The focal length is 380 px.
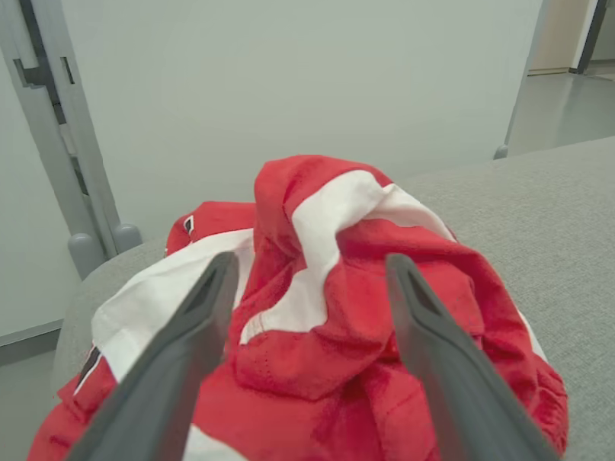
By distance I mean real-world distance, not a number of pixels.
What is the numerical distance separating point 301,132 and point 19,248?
1.672 feet

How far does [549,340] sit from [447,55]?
700 mm

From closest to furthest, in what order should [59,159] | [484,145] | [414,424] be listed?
[414,424] < [59,159] < [484,145]

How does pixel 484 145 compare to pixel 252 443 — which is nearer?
pixel 252 443

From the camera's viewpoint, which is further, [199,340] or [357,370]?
[357,370]

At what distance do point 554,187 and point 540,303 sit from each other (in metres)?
0.246

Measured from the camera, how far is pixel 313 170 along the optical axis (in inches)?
6.94

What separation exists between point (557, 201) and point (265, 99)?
0.459m

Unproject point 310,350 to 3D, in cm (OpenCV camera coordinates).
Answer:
(0.1, 4.7, 14.6)

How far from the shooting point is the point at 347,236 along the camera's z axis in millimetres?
162

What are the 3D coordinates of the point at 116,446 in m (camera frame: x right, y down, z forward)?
(-0.030, 0.034, 0.056)

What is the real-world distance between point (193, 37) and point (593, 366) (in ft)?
1.969

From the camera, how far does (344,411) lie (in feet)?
0.468

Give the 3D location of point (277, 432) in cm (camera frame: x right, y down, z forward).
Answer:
(-1.1, 7.4, 13.4)

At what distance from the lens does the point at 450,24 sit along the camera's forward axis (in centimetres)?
74.6

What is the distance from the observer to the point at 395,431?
128 millimetres

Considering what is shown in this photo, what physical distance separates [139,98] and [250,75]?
7.07 inches

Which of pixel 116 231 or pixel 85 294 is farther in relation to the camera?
pixel 116 231

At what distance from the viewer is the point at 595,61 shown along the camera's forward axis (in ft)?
12.027

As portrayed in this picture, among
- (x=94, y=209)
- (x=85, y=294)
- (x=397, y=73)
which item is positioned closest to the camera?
(x=85, y=294)

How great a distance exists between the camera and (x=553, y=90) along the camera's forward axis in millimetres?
2992

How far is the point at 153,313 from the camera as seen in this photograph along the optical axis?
0.184 m

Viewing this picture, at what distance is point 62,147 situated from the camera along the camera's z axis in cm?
53.4
